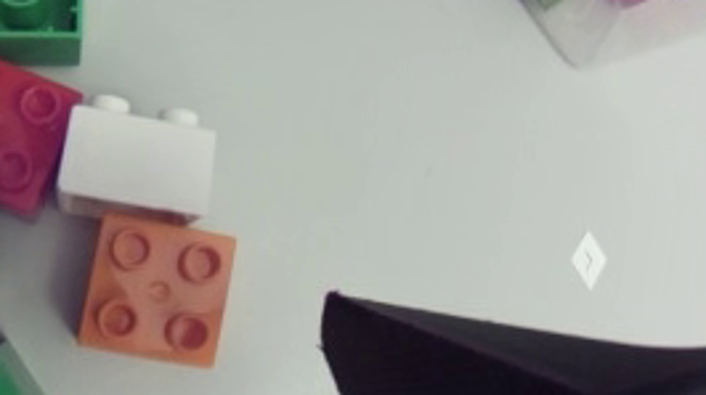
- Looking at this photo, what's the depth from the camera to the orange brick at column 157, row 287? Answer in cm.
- ~12.7 centimetres
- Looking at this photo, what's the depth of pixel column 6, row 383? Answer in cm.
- ~10.0 centimetres
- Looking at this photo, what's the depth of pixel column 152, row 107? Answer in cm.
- ~15.3 centimetres
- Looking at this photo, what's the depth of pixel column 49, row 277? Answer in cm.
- ~13.4 centimetres
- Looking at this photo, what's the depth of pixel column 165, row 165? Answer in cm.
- ~12.1 centimetres
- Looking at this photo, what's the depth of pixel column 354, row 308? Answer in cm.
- ~9.9 centimetres
